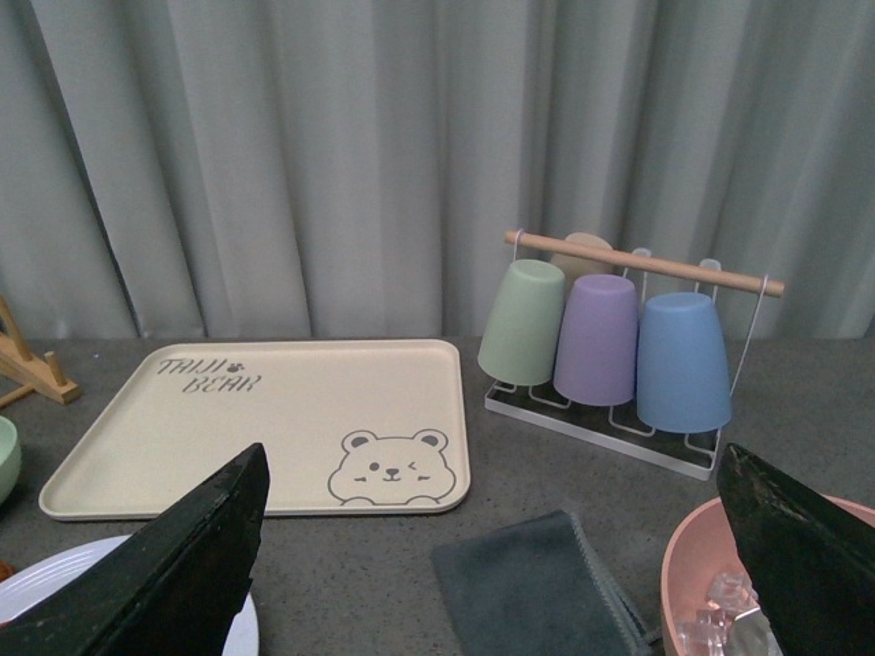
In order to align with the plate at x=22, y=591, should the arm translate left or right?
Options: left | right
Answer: left
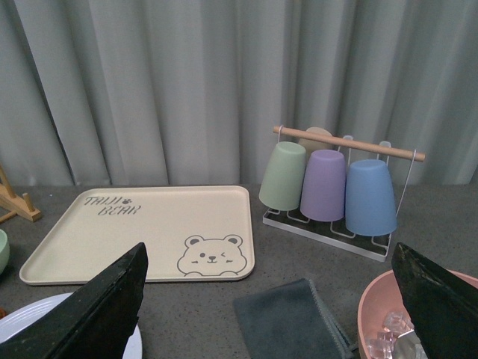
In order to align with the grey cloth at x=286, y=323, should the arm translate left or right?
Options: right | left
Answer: right
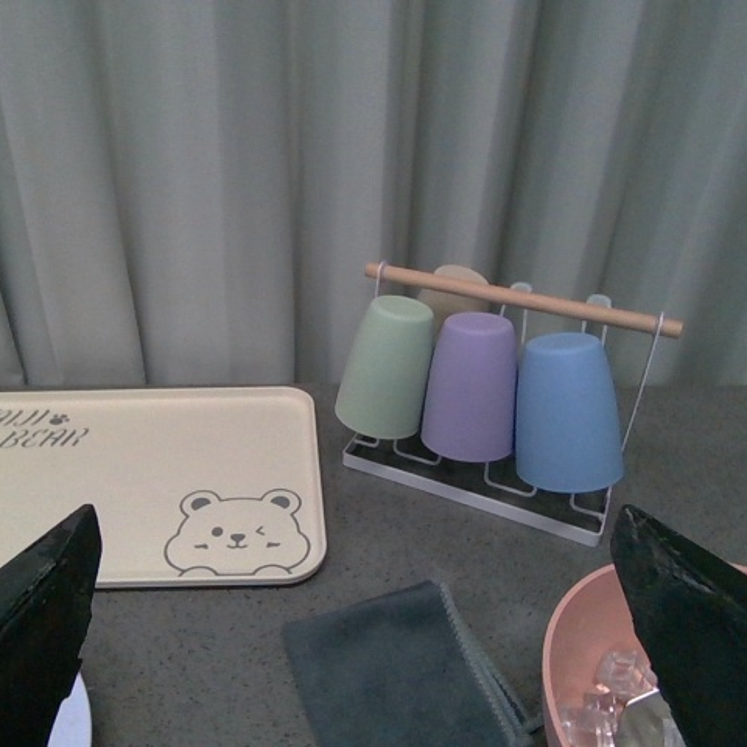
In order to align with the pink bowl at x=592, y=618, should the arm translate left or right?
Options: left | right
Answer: right
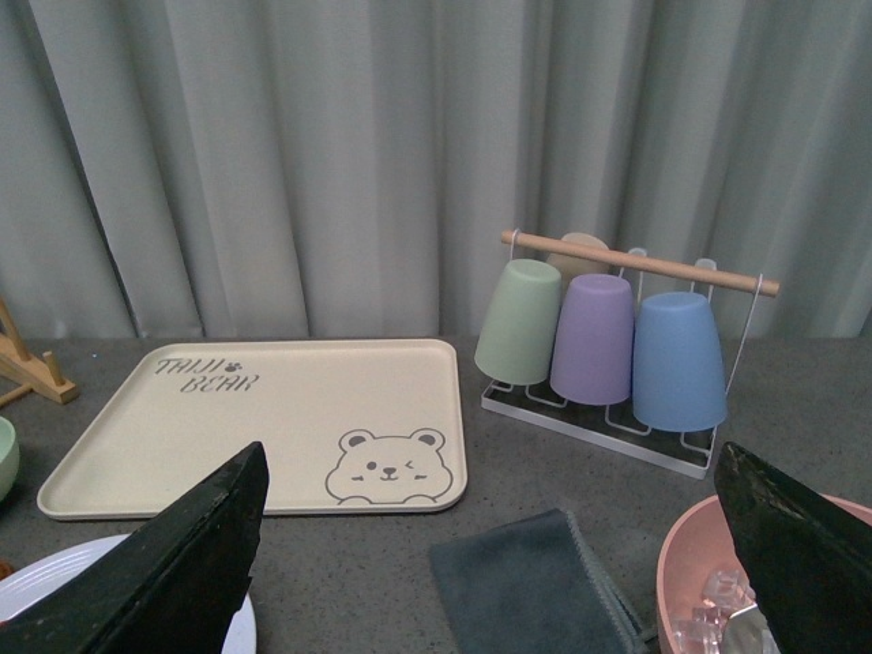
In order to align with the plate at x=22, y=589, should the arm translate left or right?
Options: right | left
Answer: left
